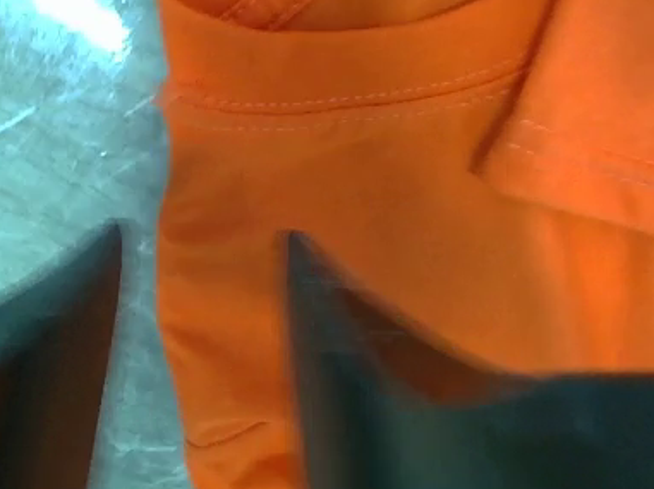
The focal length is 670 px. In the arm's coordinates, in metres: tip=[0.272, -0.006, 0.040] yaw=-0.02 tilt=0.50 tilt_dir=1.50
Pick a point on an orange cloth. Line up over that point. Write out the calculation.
Orange cloth: pixel (474, 30)
Where the gripper would land: (204, 185)
Error right in the picture ≈ 0.064 m
Error up in the picture ≈ 0.042 m
Picture right, in the arm's axes = (cos(yaw), sin(yaw)) = (cos(-0.02), sin(-0.02)) = (1.000, -0.020)
Picture up, in the arm's axes = (-sin(yaw), cos(yaw)) = (0.020, 1.000)
Move = error right · picture right + error up · picture up = 0.064 · (1.000, -0.020) + 0.042 · (0.020, 1.000) = (0.065, 0.041) m
Target = tip + move = (0.272, -0.006) + (0.065, 0.041) = (0.337, 0.035) m
Distance to move = √(0.065² + 0.041²) = 0.077 m
Lined up before moving (within 0.02 m)? 0.077 ≥ 0.02, so no
